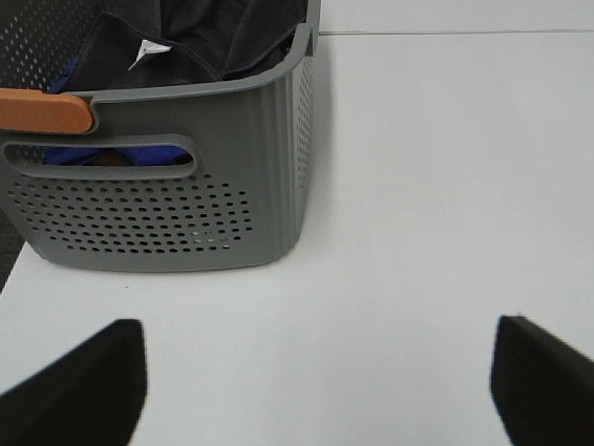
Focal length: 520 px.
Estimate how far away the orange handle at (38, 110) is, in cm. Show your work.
Physical size ≈ 2.5 cm
Endpoints: (37, 132), (40, 90)
Size in pixels = √((40 - 37)² + (132 - 90)²) = 42 px
Distance = focal length × physical size / size in pixels = 520 × 2.5 / 42 = 31.0 cm
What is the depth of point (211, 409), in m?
0.367
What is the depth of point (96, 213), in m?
0.376
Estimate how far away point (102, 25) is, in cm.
44.3
